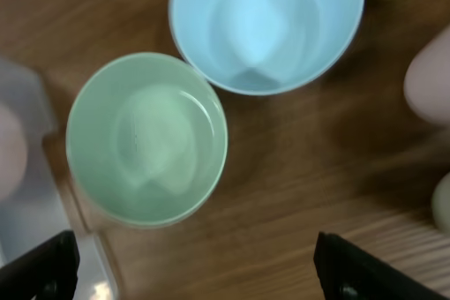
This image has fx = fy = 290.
the mint-green bowl located at (148, 131) side relative to gripper (left/right) = left
TCP delta to the pink cup (mm) = 127 to the right, 37 up, 77 forward
the blue bowl located at (264, 33) left or right of hand = right
fingertips to the mint-green bowl located at (148, 131) along approach axis (mm) = 153
end effector to the blue bowl located at (264, 33) axial (mm) = 170
